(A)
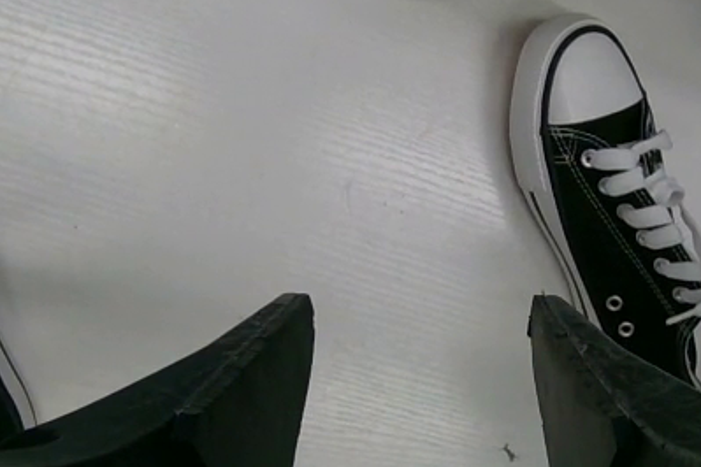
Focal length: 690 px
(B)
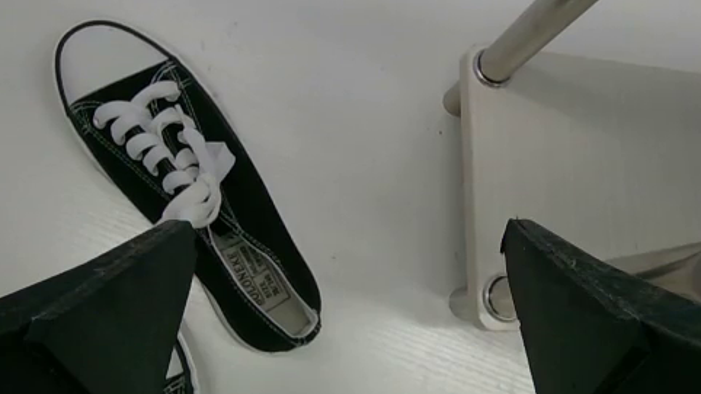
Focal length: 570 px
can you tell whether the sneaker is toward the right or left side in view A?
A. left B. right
B.
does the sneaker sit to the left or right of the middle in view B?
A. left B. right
A.
